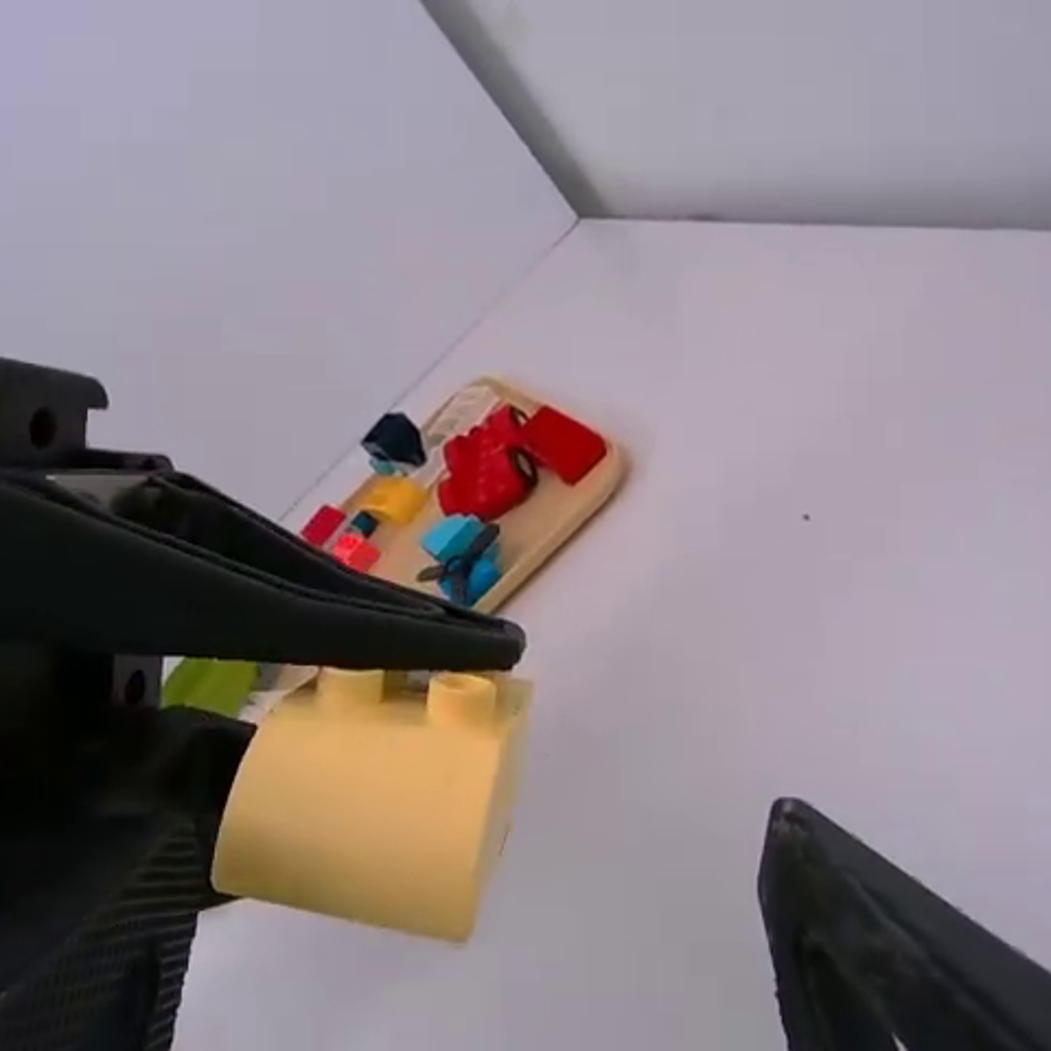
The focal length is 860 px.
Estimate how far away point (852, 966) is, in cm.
7.3
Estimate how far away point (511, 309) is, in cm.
79.7
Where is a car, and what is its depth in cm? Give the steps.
Position in the image: (493, 471)
Endpoints: (438, 503), (521, 447)
Size in pixels = sqrt((521 - 438)^2 + (503 - 447)^2) = 100 px
Actual size ≈ 6.5 cm
Depth = focal length * actual size / size in pixels = 860 * 6.5 / 100 = 55.9 cm
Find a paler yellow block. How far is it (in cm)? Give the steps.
Position in the image: (371, 800)
Endpoints: (346, 916), (398, 674)
Size in pixels = sqrt((398 - 346)^2 + (916 - 674)^2) = 248 px
Actual size ≈ 3.3 cm
Depth = focal length * actual size / size in pixels = 860 * 3.3 / 248 = 11.4 cm
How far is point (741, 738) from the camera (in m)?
0.323
